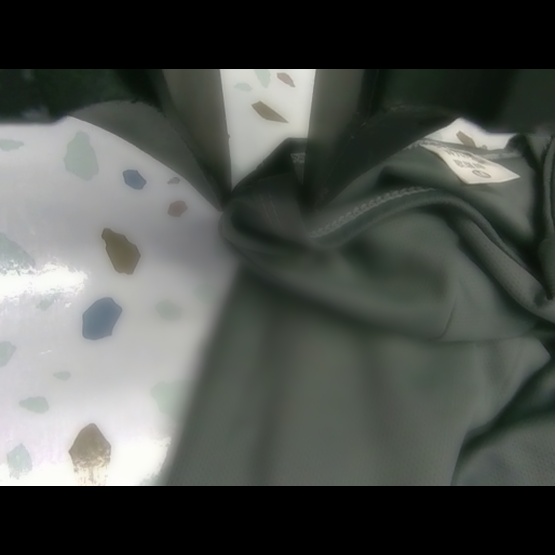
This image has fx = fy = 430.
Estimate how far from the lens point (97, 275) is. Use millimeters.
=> 152 millimetres.
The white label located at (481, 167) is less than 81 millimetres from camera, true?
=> Nope.
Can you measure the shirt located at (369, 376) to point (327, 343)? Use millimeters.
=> 18 millimetres.
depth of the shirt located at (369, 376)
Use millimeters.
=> 149 millimetres.
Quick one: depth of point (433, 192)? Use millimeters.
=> 152 millimetres.
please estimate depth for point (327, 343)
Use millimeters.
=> 152 millimetres.
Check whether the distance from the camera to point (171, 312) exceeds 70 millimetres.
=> Yep.
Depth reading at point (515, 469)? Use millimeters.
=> 156 millimetres.
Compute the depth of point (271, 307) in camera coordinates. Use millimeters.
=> 160 millimetres.
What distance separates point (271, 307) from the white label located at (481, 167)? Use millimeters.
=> 97 millimetres.
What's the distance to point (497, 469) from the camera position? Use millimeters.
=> 156 millimetres.
